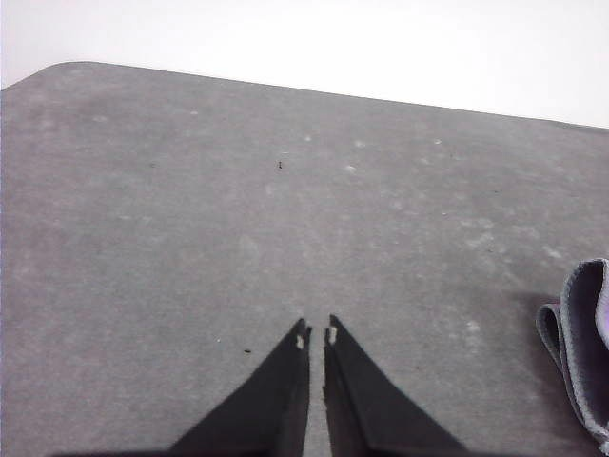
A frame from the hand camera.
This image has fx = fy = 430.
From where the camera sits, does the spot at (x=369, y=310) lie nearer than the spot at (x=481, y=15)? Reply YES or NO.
YES
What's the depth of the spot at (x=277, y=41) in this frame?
approximately 0.656 meters
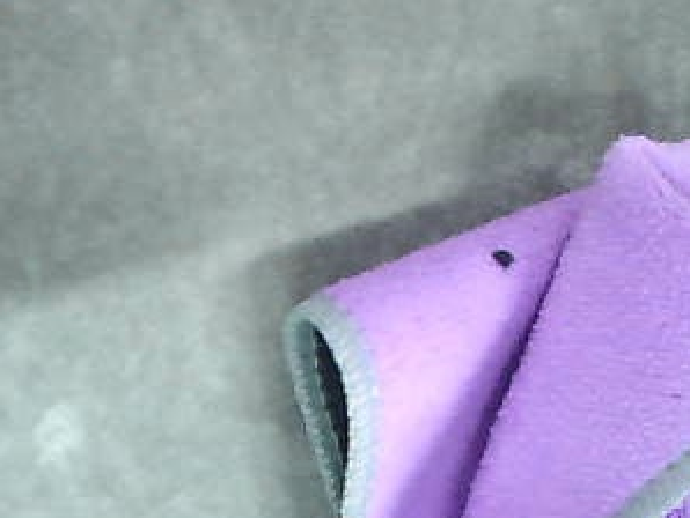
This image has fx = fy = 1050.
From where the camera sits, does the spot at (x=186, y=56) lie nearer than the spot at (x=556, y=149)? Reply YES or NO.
YES
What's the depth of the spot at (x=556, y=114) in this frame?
approximately 0.240 meters
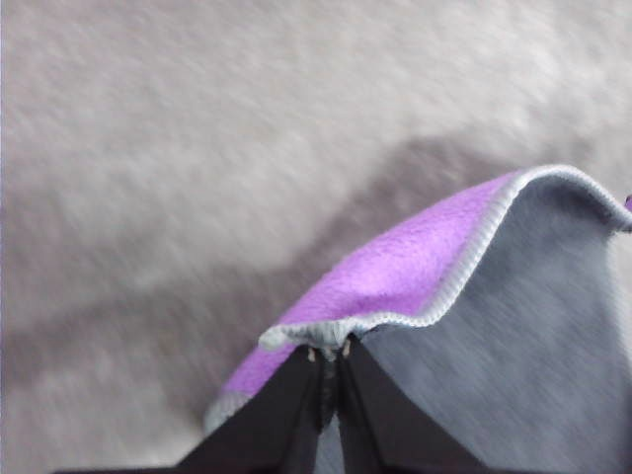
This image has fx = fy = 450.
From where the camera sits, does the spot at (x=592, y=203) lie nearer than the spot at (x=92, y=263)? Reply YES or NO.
NO
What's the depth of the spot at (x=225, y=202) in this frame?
approximately 0.131 meters
